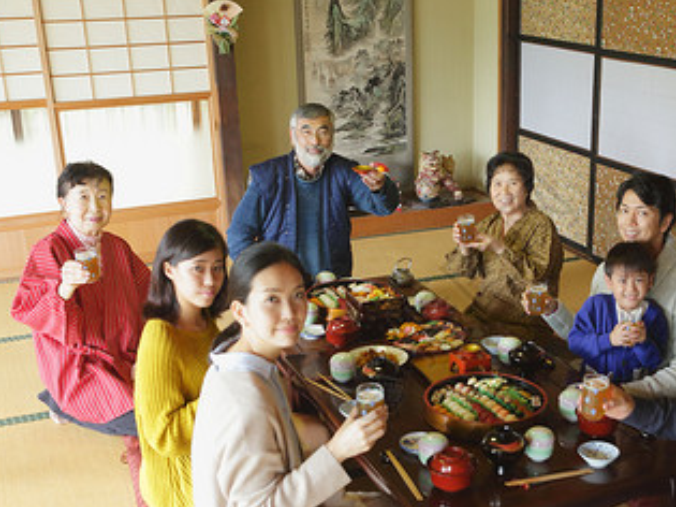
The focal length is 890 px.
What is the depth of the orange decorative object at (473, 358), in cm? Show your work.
Edges: (449, 358), (491, 358)
Physical size ≈ 14.4 cm
Apparent size = 491 − 449 = 42 px
Depth = focal length × physical size ÷ apparent size = 890 × 14.4 ÷ 42 = 305.1 cm
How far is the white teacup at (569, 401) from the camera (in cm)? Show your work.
Edges: (574, 384), (568, 421)
Physical size ≈ 11.7 cm
Apparent size = √((574 − 568)² + (421 − 384)²) = 37 px
Depth = focal length × physical size ÷ apparent size = 890 × 11.7 ÷ 37 = 281.4 cm
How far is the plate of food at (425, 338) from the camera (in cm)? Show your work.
Edges: (386, 340), (466, 335)
Physical size ≈ 30.5 cm
Apparent size = √((466 − 386)² + (340 − 335)²) = 80 px
Depth = focal length × physical size ÷ apparent size = 890 × 30.5 ÷ 80 = 339.3 cm
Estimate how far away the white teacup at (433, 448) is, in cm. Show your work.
Edges: (418, 459), (445, 435)
Physical size ≈ 10.1 cm
Apparent size = √((445 − 418)² + (459 − 435)²) = 36 px
Depth = focal length × physical size ÷ apparent size = 890 × 10.1 ÷ 36 = 249.7 cm
